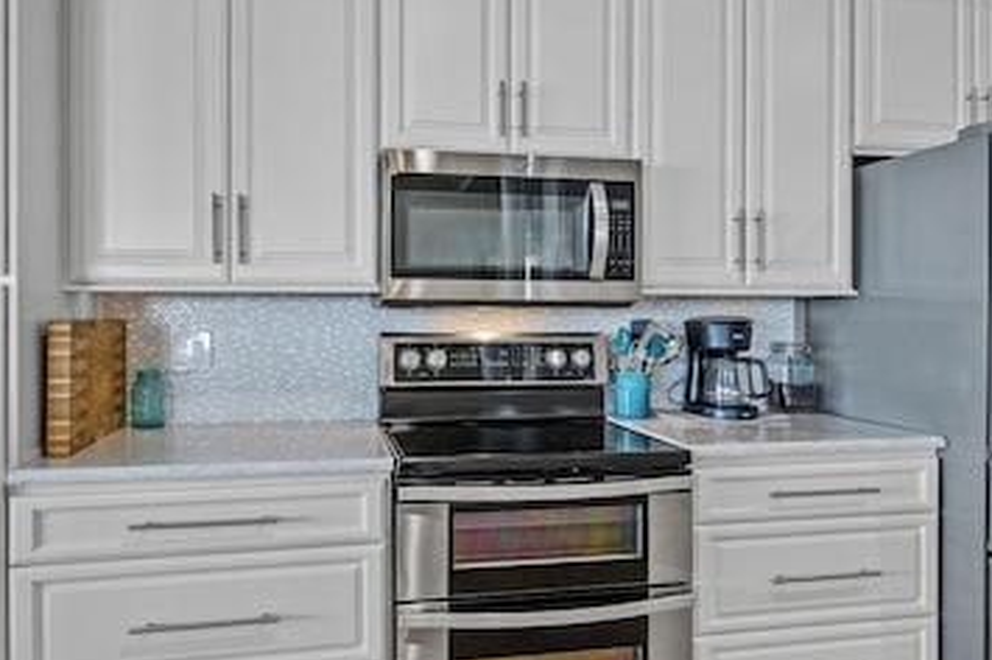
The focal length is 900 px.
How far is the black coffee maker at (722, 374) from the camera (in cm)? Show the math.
Edges: (727, 316), (727, 419)
Real size ≈ 32.4 cm
Size in pixels = 419 − 316 = 103 px
Distance = focal length × real size ÷ size in pixels = 900 × 32.4 ÷ 103 = 283.1 cm
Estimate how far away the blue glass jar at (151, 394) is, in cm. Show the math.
Edges: (148, 366), (148, 430)
Real size ≈ 18.1 cm
Size in pixels = 430 − 366 = 64 px
Distance = focal length × real size ÷ size in pixels = 900 × 18.1 ÷ 64 = 254.5 cm
